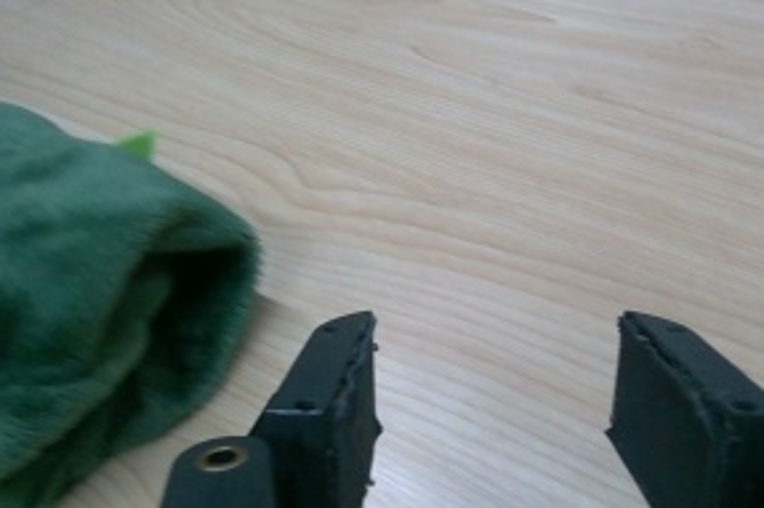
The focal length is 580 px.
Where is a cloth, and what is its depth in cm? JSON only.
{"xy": [73, 267], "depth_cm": 14.6}
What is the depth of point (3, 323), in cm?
14.4
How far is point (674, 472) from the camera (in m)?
0.080
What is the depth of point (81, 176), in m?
0.158
